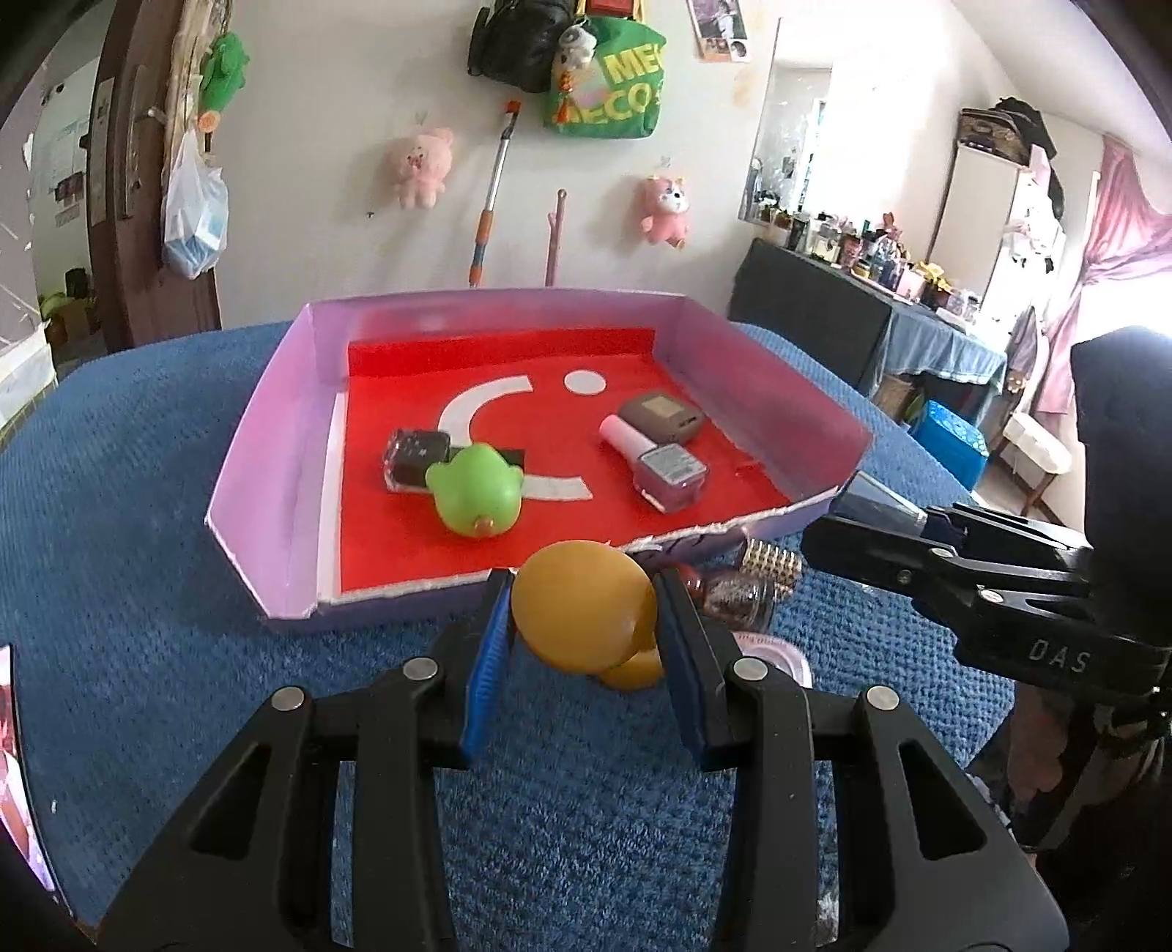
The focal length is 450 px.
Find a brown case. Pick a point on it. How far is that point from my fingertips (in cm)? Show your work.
Where the fingertips would meet: at (580, 587), depth ≈ 13.1 cm
Brown case: at (659, 417), depth ≈ 29.0 cm
Forward = object depth - fingertip depth = 29.0 - 13.1 = 15.9 cm
Right of the fingertips ≈ 5.1 cm
Down from the fingertips ≈ -6.8 cm
Total distance = √(forward² + right² + down²) = √(15.9² + 5.1² + (-6.8)²) = 18.0 cm
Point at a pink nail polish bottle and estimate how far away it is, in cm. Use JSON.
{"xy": [659, 465], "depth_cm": 25.0}
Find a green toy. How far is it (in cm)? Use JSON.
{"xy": [477, 499], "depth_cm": 19.5}
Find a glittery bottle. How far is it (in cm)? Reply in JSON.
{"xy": [740, 589], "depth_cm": 18.3}
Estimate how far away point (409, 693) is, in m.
0.07
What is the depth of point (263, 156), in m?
0.80
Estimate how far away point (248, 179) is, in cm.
82.7
